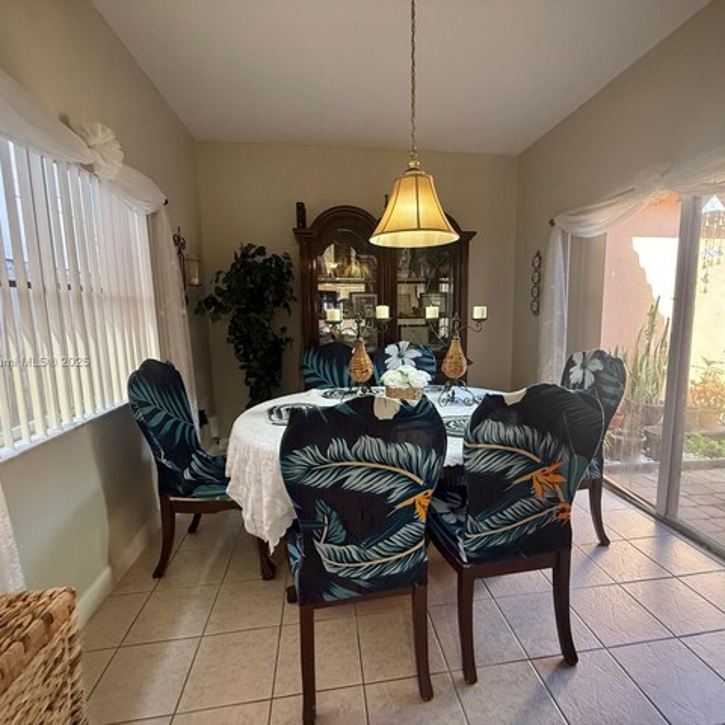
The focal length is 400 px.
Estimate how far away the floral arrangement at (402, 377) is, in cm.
181.6
